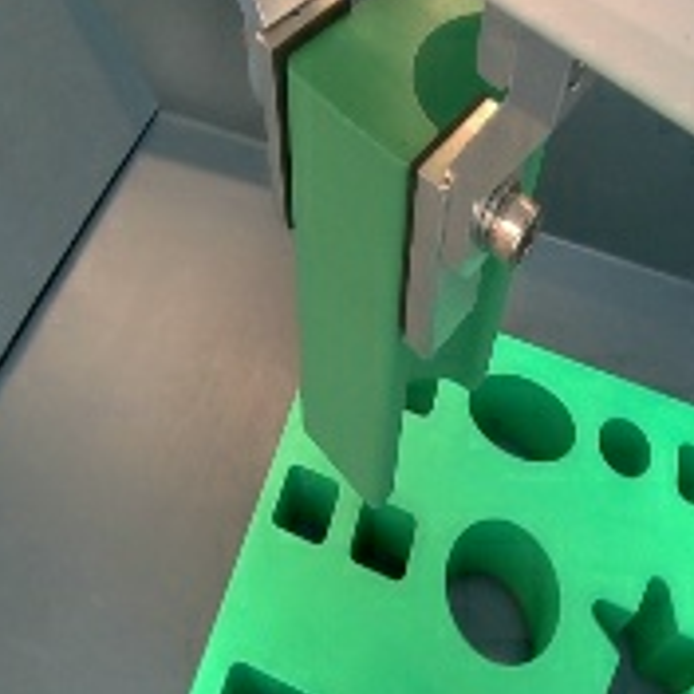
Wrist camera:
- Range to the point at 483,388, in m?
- 0.342 meters.
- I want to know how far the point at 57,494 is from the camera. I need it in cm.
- 34.6 centimeters.
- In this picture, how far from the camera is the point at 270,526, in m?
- 0.290 meters.
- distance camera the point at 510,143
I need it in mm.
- 102 millimeters.
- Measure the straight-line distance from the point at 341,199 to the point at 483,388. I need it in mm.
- 230 millimeters.
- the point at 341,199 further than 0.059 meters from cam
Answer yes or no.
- Yes.
